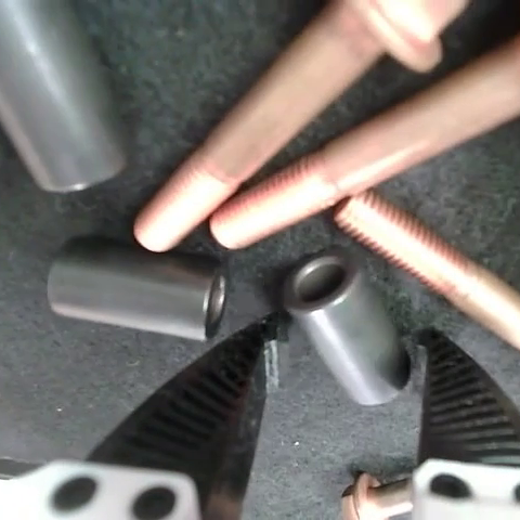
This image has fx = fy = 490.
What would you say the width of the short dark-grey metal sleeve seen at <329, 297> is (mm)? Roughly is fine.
Around 21 millimeters, I'd say.
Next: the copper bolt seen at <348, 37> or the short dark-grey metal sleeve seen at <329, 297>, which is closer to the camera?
Closer: the copper bolt
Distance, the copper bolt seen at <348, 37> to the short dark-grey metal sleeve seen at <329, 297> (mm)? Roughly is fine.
Around 58 millimeters, point to point.
